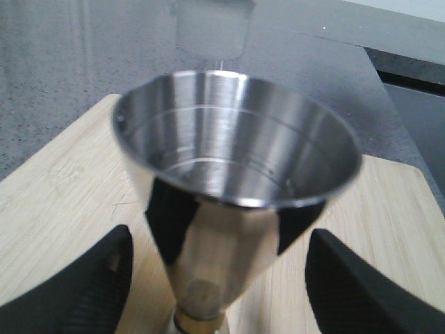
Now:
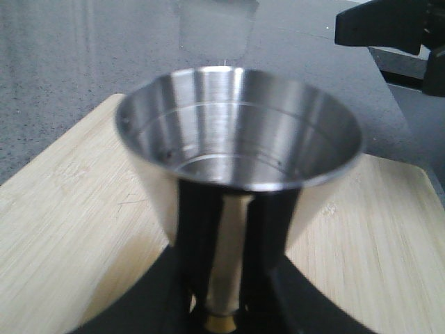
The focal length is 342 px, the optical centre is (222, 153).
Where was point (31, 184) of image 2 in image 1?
[25, 185]
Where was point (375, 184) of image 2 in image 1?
[371, 184]
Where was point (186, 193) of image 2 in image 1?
moved
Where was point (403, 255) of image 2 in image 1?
[399, 255]
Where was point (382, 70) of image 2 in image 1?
[379, 70]
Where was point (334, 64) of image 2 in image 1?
[331, 64]
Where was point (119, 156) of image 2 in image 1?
[114, 156]
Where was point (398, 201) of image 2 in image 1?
[394, 201]
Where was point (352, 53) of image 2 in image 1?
[349, 54]
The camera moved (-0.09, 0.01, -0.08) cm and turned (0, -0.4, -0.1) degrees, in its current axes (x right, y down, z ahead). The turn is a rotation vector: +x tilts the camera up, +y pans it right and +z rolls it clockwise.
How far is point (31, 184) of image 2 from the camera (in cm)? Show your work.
Match in image 1: (25, 185)
Lens distortion: small
With the camera's turn undone = (25, 185) rotated by (0, 0.4, 0.1) degrees = (28, 185)
Parallax in x = 28 - 31 = -3 px, too small to triangulate
Depth: about 19.7 cm
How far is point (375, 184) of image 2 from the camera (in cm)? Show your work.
Match in image 1: (371, 184)
Lens distortion: small
With the camera's turn undone = (371, 184) rotated by (0, 0.4, 0.1) degrees = (374, 184)
Parallax in x = 374 - 375 = -1 px, too small to triangulate
Depth: about 25.7 cm
